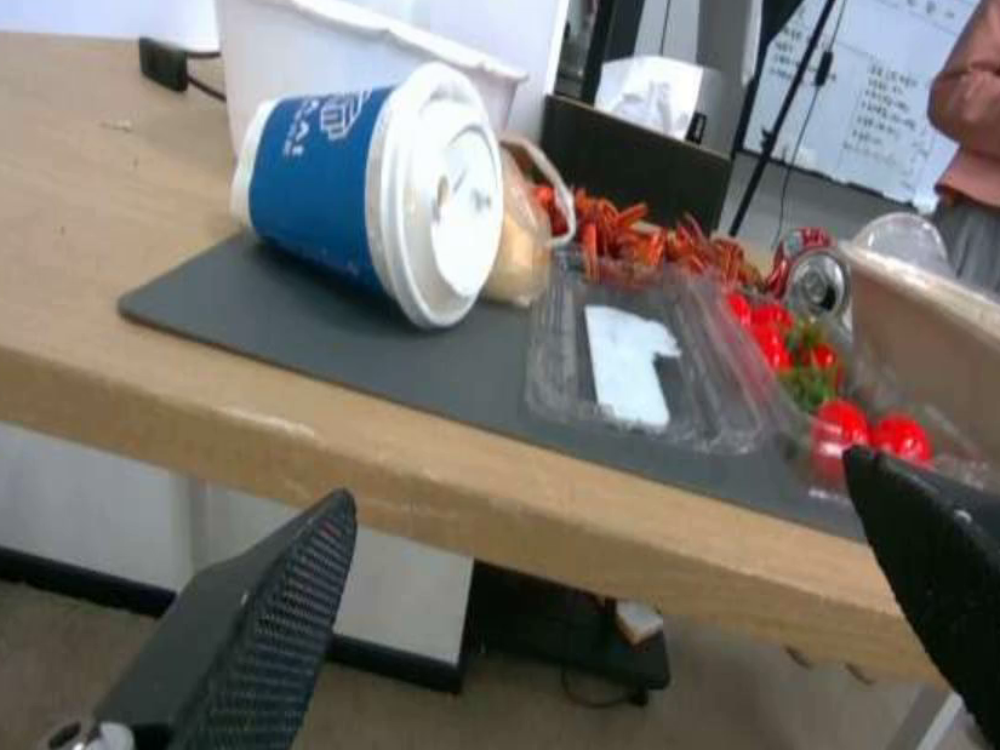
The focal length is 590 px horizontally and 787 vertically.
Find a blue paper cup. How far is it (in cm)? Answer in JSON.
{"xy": [375, 183], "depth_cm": 23.1}
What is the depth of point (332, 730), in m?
0.954
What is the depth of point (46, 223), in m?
0.252
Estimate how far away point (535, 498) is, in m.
0.198
